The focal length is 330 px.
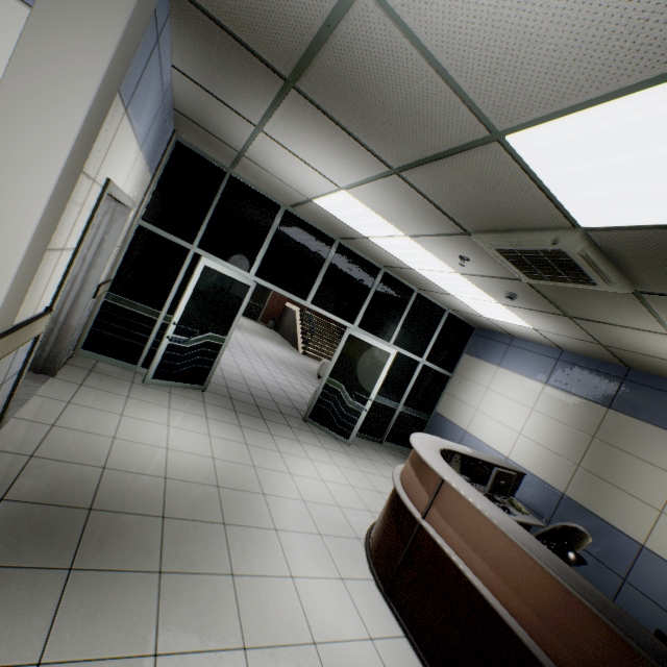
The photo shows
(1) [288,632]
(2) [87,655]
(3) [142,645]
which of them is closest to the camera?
(2) [87,655]

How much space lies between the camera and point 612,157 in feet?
5.39

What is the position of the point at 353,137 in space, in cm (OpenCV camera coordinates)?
(16, -151, 256)

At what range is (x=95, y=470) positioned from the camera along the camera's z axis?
9.02ft

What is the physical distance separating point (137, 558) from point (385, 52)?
3.32 meters

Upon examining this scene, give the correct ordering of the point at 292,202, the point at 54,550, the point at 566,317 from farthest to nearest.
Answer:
1. the point at 292,202
2. the point at 566,317
3. the point at 54,550

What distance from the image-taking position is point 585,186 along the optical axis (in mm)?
1906

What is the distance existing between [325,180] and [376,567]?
12.8 ft

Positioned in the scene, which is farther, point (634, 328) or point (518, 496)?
point (518, 496)

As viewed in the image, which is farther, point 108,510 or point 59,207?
point 108,510

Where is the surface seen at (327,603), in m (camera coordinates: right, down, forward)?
(-0.04, 2.07, 2.56)

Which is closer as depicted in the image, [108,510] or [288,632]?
[288,632]

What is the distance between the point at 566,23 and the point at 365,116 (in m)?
1.25

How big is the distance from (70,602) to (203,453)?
1941 millimetres

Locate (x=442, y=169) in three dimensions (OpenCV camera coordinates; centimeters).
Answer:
(78, -118, 240)

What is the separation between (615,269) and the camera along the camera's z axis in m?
2.59

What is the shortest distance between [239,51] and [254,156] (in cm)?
175

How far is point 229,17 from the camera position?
6.36 feet

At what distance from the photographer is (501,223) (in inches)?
108

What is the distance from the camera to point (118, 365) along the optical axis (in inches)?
191

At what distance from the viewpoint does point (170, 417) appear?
4.15 m

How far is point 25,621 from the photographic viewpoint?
1.62 m

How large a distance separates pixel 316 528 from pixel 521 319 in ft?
14.2
